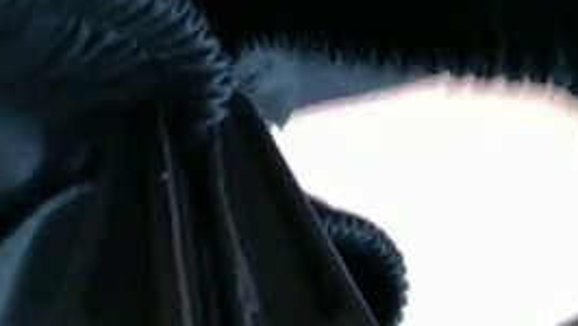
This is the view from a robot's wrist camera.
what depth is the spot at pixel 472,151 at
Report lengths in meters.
Roughly 1.56 meters from the viewpoint.
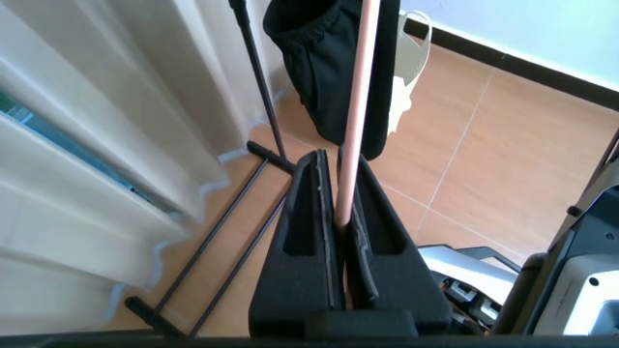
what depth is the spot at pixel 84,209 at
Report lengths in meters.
Roughly 0.80 meters from the viewpoint.
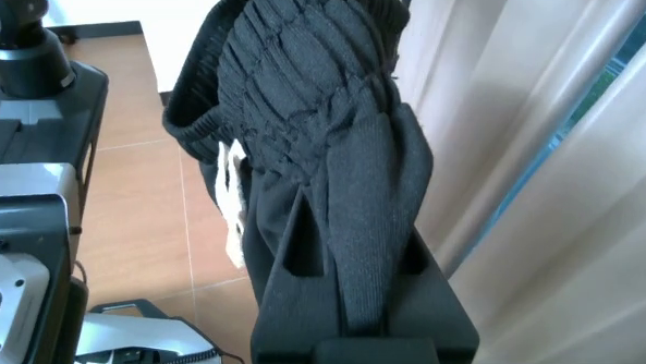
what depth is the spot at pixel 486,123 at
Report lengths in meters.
Roughly 0.82 meters from the viewpoint.
